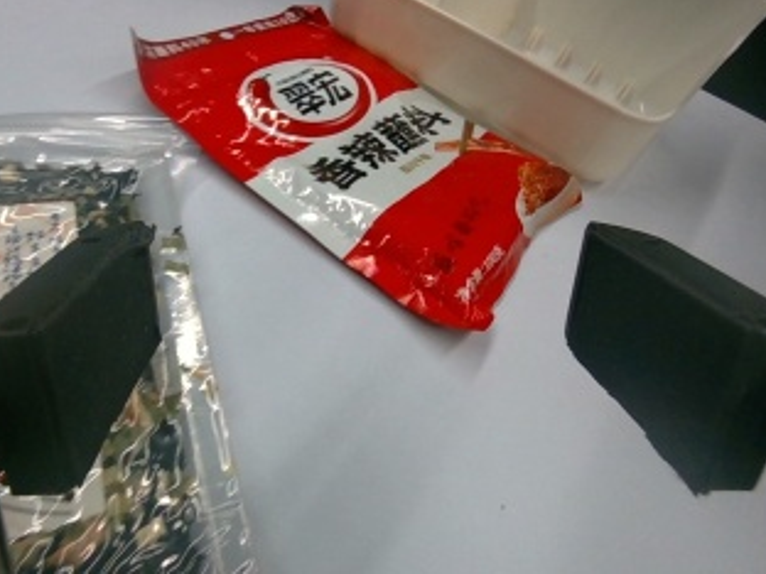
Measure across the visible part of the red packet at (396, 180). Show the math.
Real size ≈ 21.5 cm
Endpoints: (183, 40), (519, 261)
Apparent size = √((519 - 183)² + (261 - 40)²) = 402 px
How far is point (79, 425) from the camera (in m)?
0.073
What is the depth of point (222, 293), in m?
0.211
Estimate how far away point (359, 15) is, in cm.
33.4
